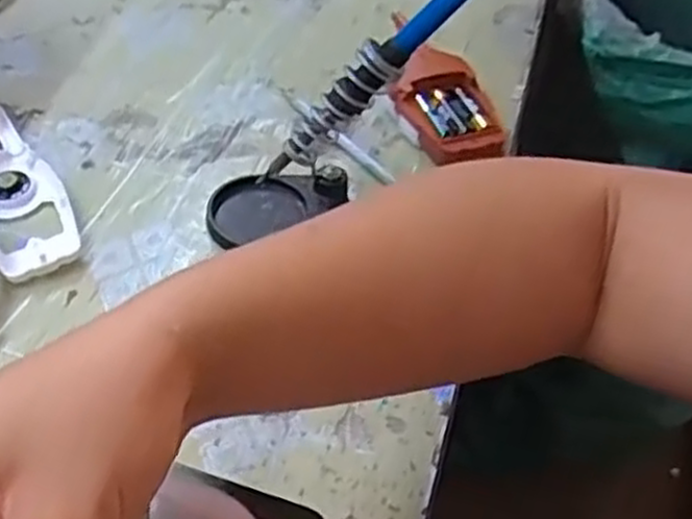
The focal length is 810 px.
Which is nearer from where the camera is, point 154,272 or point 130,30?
point 154,272

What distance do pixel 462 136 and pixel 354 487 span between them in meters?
0.259

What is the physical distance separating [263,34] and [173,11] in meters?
0.090

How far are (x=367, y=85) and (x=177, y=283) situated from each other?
0.255m

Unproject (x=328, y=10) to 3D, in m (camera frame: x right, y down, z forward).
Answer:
(-0.016, -0.217, 0.711)

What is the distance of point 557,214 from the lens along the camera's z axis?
1.050 ft

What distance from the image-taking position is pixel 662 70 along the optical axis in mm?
777

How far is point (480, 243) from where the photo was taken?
0.313 meters

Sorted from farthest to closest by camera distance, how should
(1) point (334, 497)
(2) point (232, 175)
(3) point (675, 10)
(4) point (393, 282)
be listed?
1. (3) point (675, 10)
2. (2) point (232, 175)
3. (1) point (334, 497)
4. (4) point (393, 282)

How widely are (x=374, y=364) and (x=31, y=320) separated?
0.789 ft

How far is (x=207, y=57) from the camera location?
64.8 centimetres

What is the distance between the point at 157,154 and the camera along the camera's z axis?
56.6 cm

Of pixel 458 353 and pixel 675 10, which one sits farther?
pixel 675 10

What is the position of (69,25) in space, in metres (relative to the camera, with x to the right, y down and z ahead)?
(-0.235, -0.199, 0.676)

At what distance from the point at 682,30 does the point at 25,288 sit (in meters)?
0.848

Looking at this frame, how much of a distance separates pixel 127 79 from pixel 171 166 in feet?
0.357

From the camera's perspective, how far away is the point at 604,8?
808 mm

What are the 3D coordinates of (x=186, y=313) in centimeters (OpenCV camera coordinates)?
(-4.7, 1.6, 23.4)

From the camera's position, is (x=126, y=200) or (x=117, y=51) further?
(x=117, y=51)

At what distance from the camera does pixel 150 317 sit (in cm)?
22.8

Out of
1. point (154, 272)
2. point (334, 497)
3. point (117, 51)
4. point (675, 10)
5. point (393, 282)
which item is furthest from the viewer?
point (675, 10)

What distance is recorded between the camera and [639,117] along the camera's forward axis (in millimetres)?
788

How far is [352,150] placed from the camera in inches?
22.36
